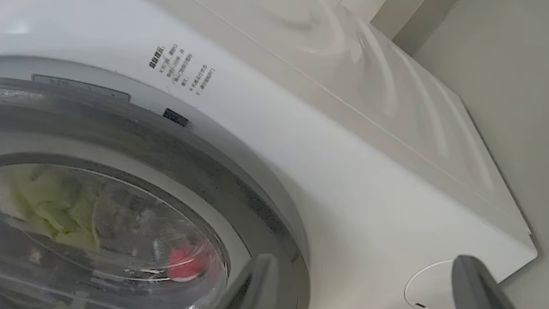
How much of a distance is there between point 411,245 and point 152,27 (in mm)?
331

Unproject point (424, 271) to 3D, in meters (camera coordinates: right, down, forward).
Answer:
(0.177, 0.140, 0.496)

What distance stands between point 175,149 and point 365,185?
18.0 cm

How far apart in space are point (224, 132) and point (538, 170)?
0.44m

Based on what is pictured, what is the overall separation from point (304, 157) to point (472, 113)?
47.2cm

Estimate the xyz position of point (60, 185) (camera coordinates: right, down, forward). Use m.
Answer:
(-0.225, 0.035, 0.508)

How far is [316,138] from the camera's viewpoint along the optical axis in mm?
395

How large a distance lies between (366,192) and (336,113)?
0.09 metres

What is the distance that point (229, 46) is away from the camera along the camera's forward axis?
36.5cm

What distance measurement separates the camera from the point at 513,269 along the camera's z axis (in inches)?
19.35

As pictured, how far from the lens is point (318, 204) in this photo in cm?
44.1

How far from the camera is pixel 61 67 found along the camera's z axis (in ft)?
1.22

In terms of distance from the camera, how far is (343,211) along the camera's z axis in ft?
1.46

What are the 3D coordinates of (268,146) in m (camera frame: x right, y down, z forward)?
(-0.005, -0.006, 0.404)

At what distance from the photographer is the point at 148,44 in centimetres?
35.9

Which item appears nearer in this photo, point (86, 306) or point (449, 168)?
point (449, 168)

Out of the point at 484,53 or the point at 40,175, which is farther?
the point at 484,53

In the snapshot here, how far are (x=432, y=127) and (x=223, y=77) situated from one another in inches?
11.68

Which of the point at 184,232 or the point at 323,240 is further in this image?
the point at 184,232

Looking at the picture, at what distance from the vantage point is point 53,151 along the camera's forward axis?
40.2cm

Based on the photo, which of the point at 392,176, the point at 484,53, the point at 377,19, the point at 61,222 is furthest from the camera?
the point at 377,19

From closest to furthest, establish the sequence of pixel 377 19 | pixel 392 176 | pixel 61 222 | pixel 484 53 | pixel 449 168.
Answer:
pixel 392 176, pixel 449 168, pixel 61 222, pixel 484 53, pixel 377 19

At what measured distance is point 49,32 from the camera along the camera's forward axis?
1.186 feet
